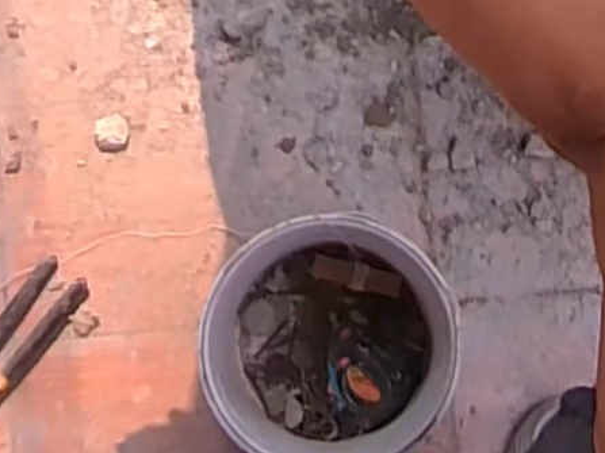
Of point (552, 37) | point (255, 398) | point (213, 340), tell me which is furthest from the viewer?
point (255, 398)

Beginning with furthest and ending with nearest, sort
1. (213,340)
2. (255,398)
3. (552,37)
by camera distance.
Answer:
(255,398), (213,340), (552,37)

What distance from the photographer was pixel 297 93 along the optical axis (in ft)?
2.77

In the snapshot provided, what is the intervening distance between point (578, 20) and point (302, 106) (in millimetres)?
541

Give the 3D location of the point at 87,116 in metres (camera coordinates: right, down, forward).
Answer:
(-0.205, -0.104, 0.849)

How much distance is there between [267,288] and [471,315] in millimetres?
190

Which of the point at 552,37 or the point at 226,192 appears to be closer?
the point at 552,37

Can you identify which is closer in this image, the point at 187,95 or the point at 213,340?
the point at 213,340

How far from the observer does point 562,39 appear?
31.9 cm

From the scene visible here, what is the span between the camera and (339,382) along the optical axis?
29.91 inches

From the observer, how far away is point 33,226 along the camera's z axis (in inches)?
32.93

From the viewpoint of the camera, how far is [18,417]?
2.633 feet

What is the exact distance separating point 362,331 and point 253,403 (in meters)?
0.12

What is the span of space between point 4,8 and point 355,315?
1.472ft

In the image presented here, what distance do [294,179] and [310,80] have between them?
9.6 cm

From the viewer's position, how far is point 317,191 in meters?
0.83

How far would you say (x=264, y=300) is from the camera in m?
0.80

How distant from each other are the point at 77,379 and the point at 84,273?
9.7 centimetres

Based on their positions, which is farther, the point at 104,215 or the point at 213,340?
the point at 104,215

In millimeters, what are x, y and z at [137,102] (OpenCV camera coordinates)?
(-157, -118, 849)

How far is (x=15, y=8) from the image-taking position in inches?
34.04

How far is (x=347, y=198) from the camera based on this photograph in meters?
0.83

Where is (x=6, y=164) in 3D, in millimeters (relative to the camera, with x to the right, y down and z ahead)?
(-280, -59, 843)
